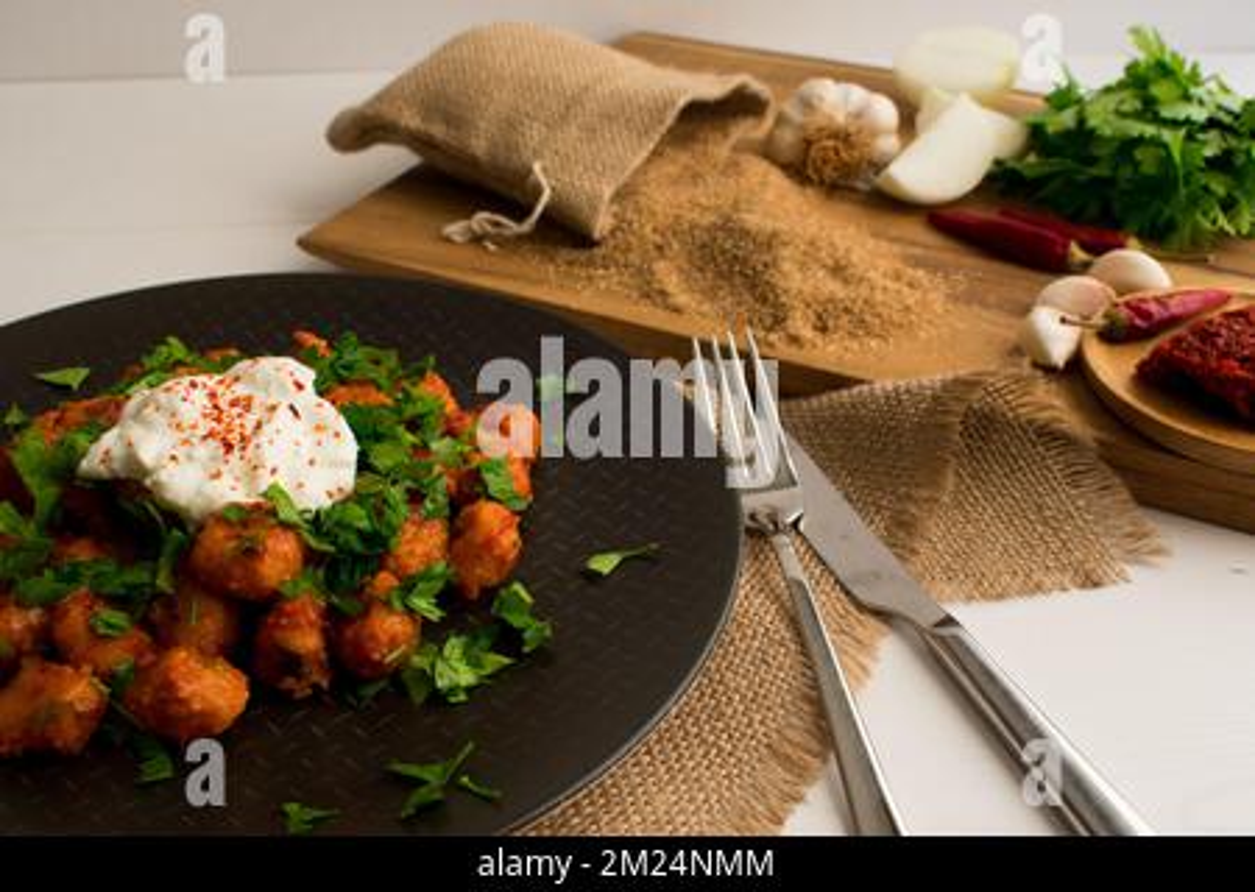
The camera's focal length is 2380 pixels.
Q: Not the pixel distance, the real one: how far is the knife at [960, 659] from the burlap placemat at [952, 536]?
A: Approximately 7.0 cm.
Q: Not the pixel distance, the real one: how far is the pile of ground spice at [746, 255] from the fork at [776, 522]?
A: Approximately 16.0 cm.
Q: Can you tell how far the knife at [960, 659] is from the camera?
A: Roughly 63.6 cm from the viewpoint.
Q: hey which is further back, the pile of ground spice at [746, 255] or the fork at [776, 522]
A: The pile of ground spice.
